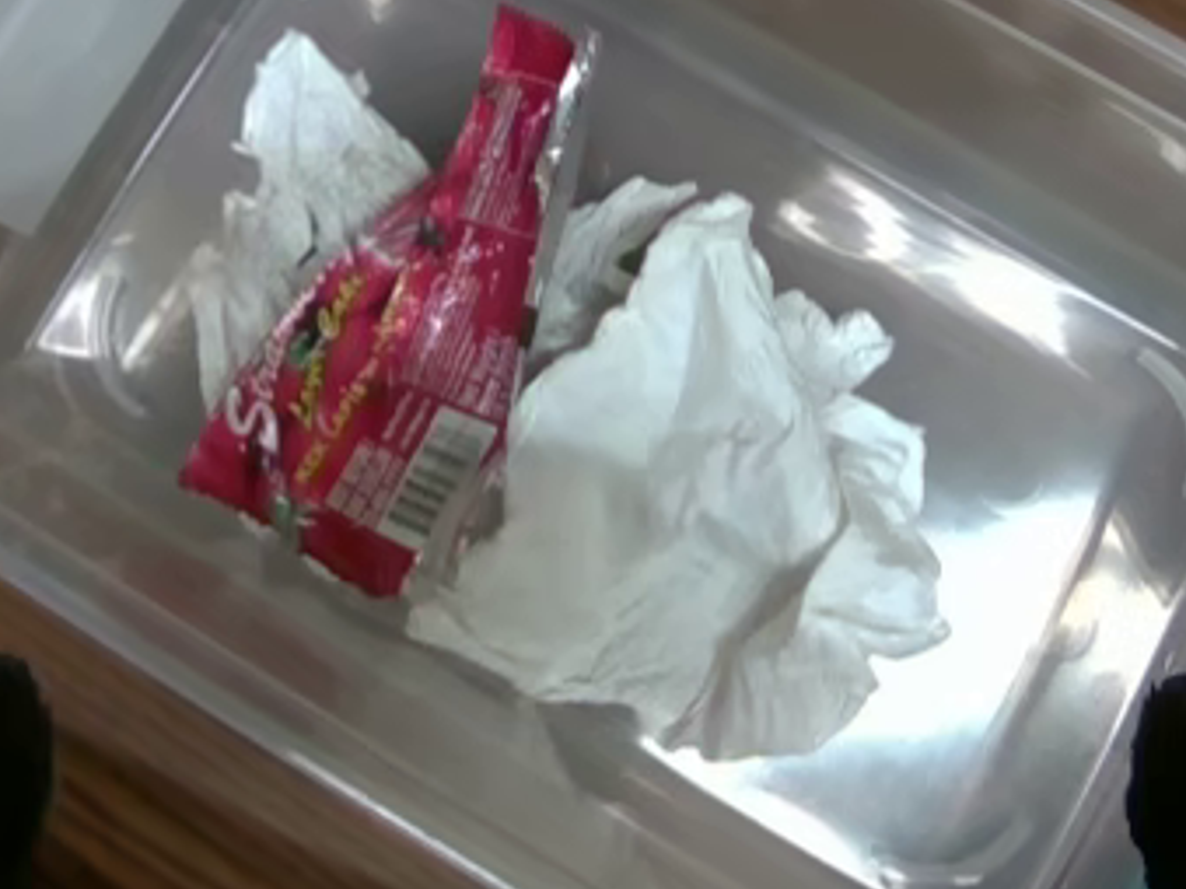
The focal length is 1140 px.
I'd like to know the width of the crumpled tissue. About 10.2 cm, judging by the image.
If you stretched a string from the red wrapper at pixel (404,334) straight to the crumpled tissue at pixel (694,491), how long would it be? I get 7.7 cm.
